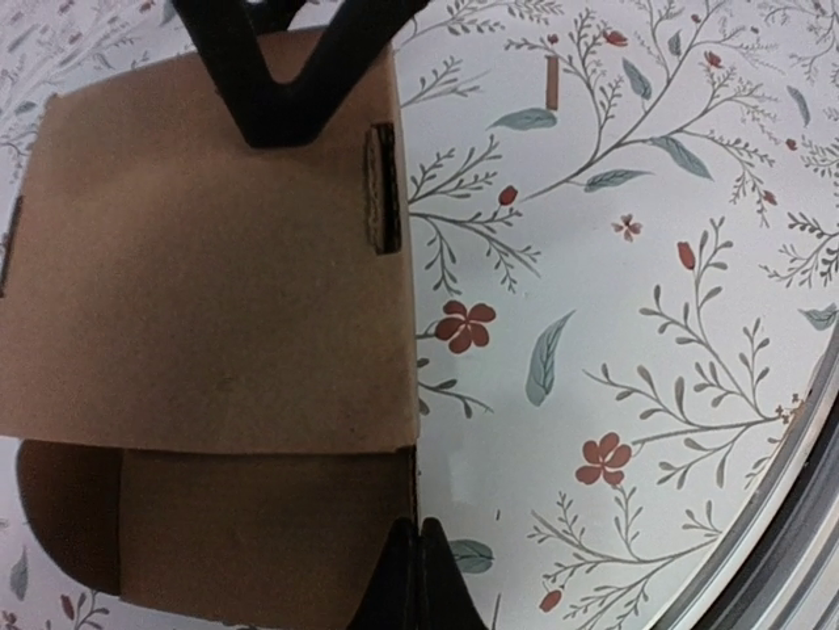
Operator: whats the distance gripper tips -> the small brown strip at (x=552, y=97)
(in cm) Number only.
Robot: 16.2
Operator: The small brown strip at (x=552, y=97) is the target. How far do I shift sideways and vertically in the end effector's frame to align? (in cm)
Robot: right: 5.4, then up: 9.6
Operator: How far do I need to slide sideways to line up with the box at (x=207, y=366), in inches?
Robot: left: 1.6
